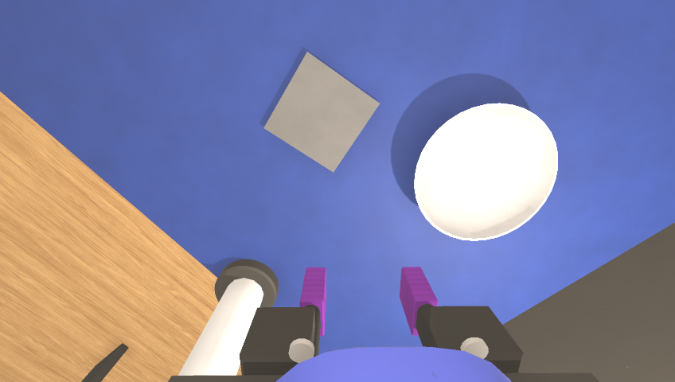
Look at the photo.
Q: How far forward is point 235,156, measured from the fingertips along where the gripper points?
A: 27.4 cm.
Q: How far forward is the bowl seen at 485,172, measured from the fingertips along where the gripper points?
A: 27.0 cm.
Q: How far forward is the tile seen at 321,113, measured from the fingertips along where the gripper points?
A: 26.5 cm.
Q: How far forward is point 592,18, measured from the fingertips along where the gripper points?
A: 27.0 cm.
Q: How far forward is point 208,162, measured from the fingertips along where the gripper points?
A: 27.4 cm.
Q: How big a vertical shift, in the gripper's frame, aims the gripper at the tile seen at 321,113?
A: Up 5.3 cm.
